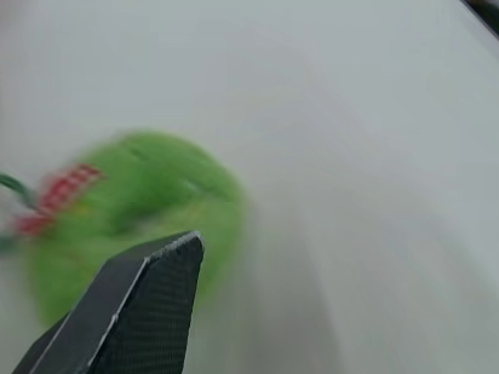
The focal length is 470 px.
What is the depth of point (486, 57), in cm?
24.1
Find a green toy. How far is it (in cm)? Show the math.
Position in the image: (152, 185)
Endpoints: (29, 238), (243, 205)
Apparent size = √((243 - 29)² + (238 - 205)²) = 217 px
True size ≈ 6.1 cm
Depth = focal length × true size / apparent size = 470 × 6.1 / 217 = 13.2 cm
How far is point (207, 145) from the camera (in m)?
0.163
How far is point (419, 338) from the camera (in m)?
0.128
